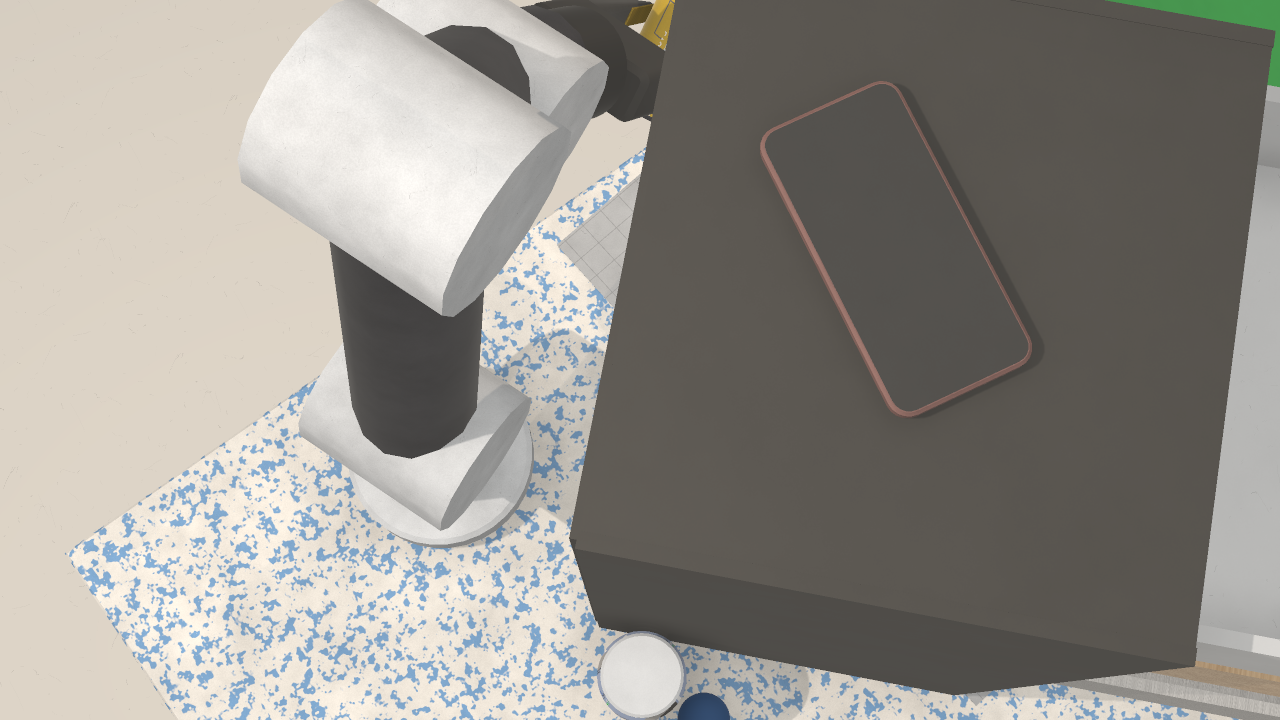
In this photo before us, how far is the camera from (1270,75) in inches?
66.49

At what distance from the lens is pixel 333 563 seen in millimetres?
1433

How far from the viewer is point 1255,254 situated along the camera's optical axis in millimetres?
970

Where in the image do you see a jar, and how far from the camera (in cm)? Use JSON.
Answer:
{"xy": [641, 676], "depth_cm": 126.6}

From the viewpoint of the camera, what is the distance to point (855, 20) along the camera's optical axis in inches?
34.22

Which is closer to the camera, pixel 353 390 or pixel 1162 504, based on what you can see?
pixel 1162 504

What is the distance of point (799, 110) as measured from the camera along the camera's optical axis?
860mm

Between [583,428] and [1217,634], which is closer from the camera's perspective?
[1217,634]

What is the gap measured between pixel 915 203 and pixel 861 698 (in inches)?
26.11

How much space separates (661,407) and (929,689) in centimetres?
64.7

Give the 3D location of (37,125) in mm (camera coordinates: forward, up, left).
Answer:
(2406, 308, 791)

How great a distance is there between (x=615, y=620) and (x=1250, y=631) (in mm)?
491

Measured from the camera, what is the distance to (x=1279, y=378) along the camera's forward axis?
37.66 inches

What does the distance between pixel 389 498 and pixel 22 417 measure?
1.094 meters

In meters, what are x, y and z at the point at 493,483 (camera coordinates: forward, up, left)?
(1.411, -0.095, 0.113)

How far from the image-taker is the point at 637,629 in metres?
1.351

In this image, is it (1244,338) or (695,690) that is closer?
(1244,338)

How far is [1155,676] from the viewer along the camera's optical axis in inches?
50.65
